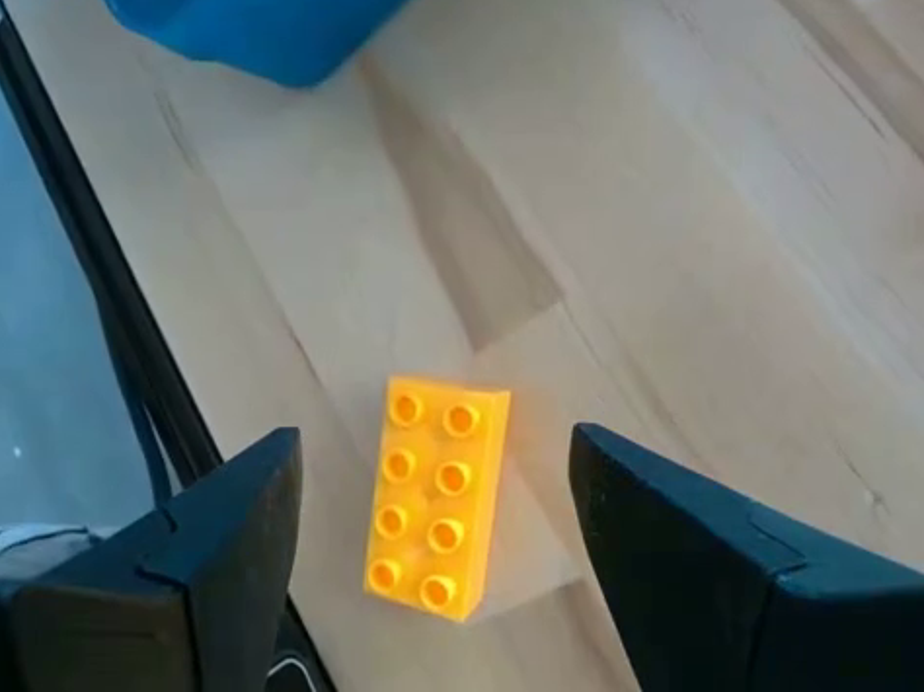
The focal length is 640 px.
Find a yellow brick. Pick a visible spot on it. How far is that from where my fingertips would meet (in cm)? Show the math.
Where the fingertips would meet: at (443, 449), depth ~ 10.9 cm
Yellow brick: at (445, 420), depth ~ 16.9 cm
Forward = object depth - fingertip depth = 16.9 - 10.9 = 6.0 cm
Right of the fingertips ~ 0.6 cm
Down from the fingertips ~ 0.2 cm
Total distance = sqrt(forward**2 + right**2 + down**2) = sqrt(6.0**2 + 0.6**2 + 0.2**2) = 6.0 cm
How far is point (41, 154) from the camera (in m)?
0.27
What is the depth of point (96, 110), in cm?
25.3
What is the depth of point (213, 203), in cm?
22.9
